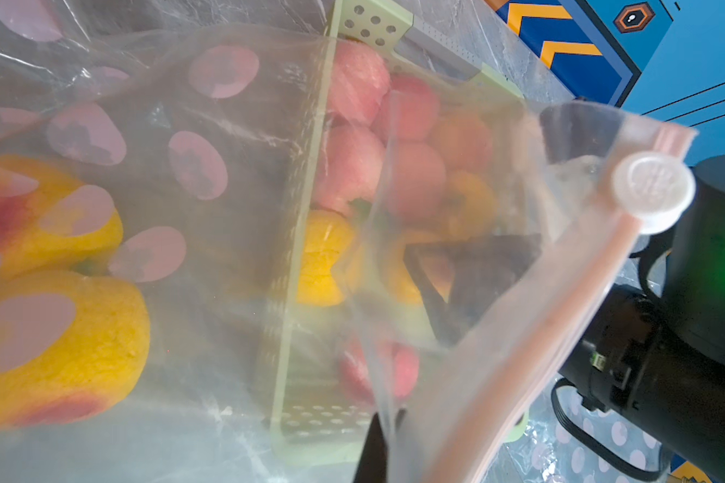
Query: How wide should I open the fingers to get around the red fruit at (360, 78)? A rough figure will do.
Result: Side to side, the width of the red fruit at (360, 78) is about 5 centimeters.
